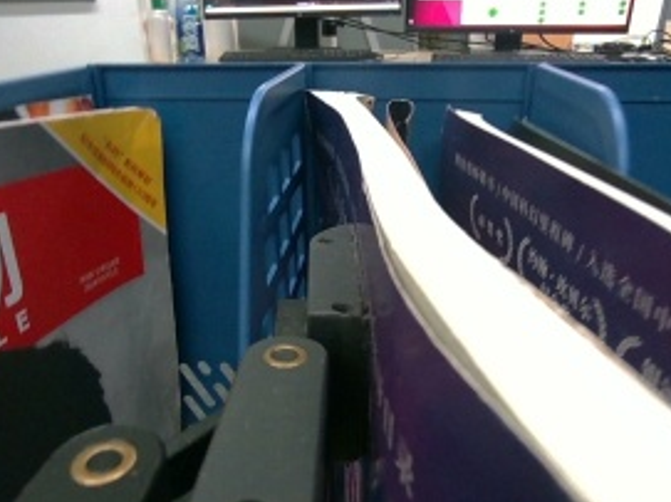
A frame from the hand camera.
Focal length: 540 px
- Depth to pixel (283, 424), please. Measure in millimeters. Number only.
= 64
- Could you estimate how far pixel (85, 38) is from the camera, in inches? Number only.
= 49.6
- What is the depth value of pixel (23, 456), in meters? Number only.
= 0.156
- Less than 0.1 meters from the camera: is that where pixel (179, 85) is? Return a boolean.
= false
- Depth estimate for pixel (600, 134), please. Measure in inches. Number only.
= 4.6
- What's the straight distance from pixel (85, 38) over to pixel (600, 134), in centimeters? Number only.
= 140.4
